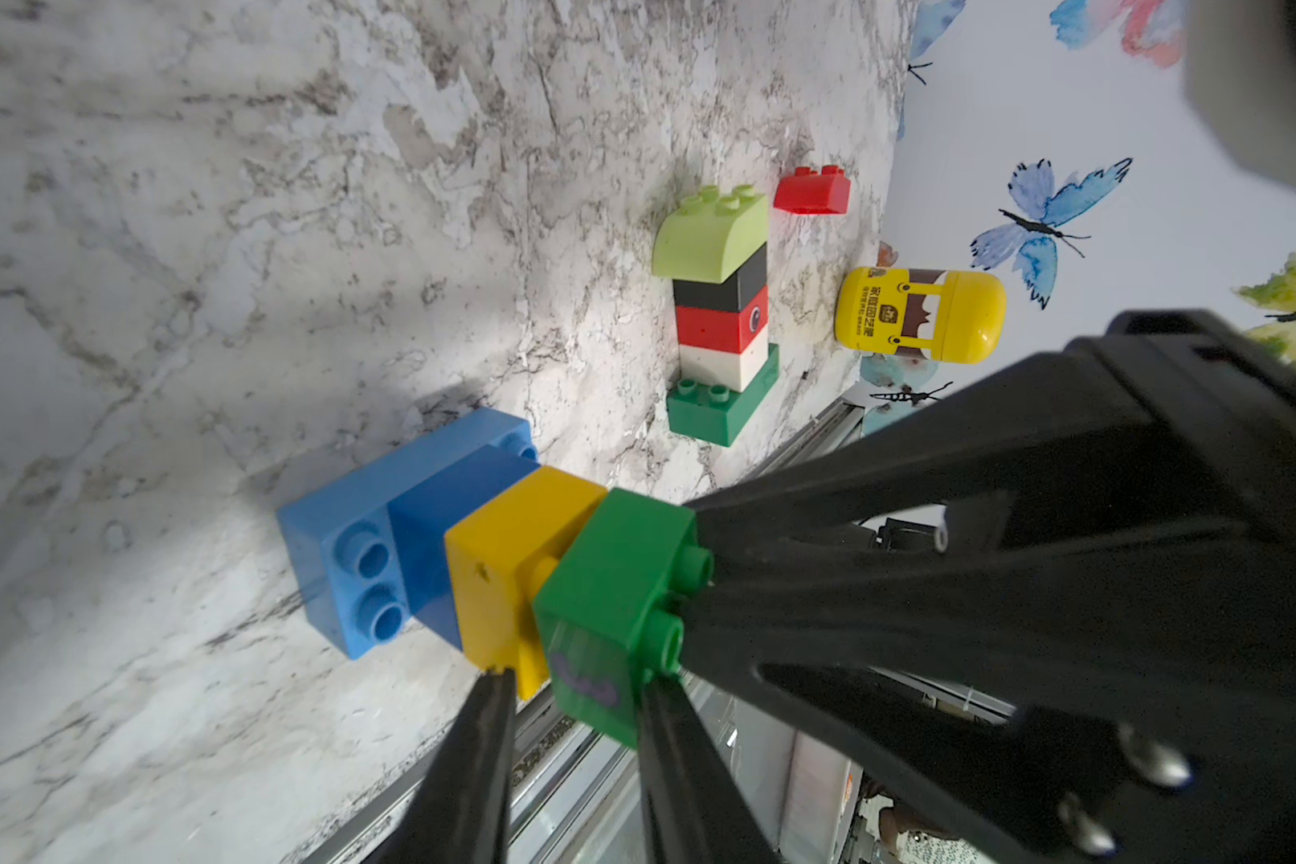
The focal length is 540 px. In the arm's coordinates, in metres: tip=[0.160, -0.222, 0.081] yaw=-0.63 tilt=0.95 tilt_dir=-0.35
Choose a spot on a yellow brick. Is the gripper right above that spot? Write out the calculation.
Yellow brick: pixel (507, 544)
Going straight down, the gripper lands at: (508, 660)
Offset right in the image ≈ 0.002 m
Offset up in the image ≈ 0.023 m
Image right, in the arm's axes = (cos(yaw), sin(yaw)) = (cos(-0.63), sin(-0.63)) = (0.808, -0.589)
Image up, in the arm's axes = (-sin(yaw), cos(yaw)) = (0.589, 0.808)
Move = offset right × image right + offset up × image up = 0.002 × (0.808, -0.589) + 0.023 × (0.589, 0.808) = (0.015, 0.017) m
Goal = tip + move = (0.160, -0.222) + (0.015, 0.017) = (0.175, -0.205) m
Distance to move = √(0.015² + 0.017²) = 0.023 m
Lined up (within 0.02 m)? 0.023 ≥ 0.02, so no
